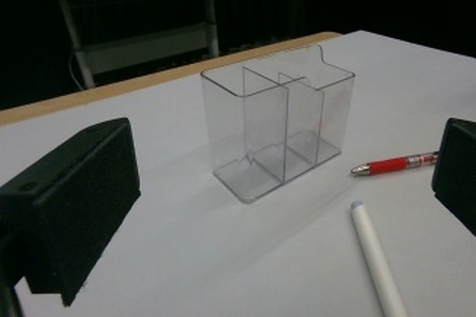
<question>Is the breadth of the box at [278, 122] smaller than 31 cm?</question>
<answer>Yes</answer>
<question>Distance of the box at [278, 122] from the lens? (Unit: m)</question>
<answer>About 0.251 m</answer>
